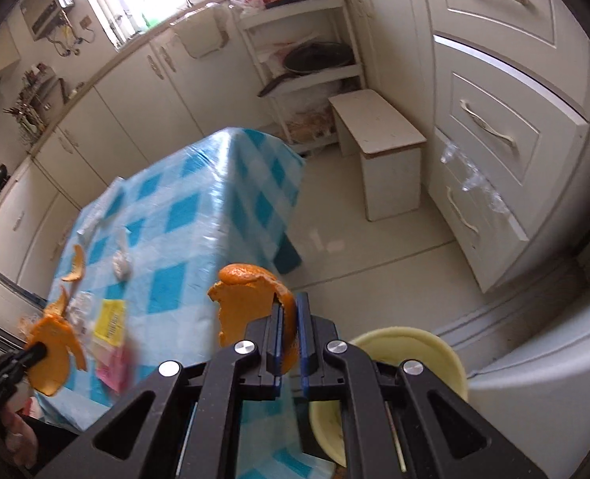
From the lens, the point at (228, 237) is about 260mm away.
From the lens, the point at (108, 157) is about 997mm away.
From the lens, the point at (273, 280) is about 124mm away.
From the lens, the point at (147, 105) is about 850mm away.
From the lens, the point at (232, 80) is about 857mm away.
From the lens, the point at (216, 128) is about 1035mm away.
